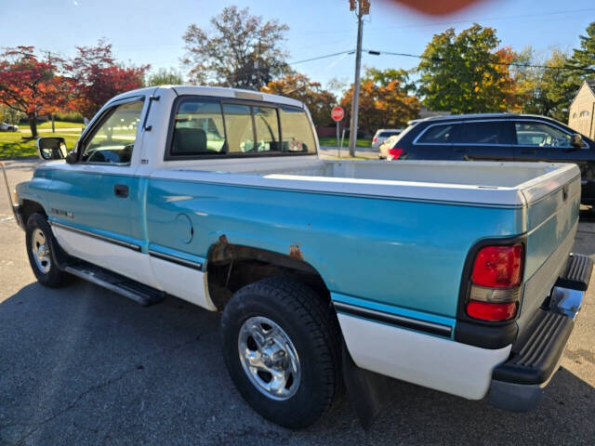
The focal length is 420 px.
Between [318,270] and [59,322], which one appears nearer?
[318,270]

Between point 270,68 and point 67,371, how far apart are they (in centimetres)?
5088

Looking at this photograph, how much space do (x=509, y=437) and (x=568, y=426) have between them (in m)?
0.38

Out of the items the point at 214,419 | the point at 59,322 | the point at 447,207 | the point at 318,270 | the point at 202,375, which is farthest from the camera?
the point at 59,322

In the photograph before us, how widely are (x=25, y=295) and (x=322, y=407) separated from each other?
3.72m

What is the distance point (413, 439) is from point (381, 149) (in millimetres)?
10148

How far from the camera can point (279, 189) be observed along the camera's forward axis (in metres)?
2.26

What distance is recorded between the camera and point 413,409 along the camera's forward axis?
2631 millimetres

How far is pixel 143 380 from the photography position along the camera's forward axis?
2.96 metres

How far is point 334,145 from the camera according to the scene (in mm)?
37438

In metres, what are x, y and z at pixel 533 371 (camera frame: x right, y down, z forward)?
(0.96, 0.60, 1.72)

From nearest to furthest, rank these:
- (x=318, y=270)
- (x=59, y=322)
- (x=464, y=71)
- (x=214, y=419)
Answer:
1. (x=318, y=270)
2. (x=214, y=419)
3. (x=59, y=322)
4. (x=464, y=71)

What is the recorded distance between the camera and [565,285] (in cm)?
265

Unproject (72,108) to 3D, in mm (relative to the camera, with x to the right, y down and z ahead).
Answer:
(-14211, -7237, 26734)

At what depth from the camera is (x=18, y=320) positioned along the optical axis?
3877 mm

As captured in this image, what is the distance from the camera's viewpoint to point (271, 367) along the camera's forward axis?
2475mm

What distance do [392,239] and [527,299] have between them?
70 cm

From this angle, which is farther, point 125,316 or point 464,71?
point 464,71

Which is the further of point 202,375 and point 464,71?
point 464,71

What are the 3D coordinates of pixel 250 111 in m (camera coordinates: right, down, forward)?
(-0.42, -1.01, 3.84)

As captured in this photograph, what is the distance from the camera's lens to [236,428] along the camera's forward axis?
2475 mm

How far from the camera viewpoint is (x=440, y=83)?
120ft

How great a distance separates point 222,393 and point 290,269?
0.95 meters
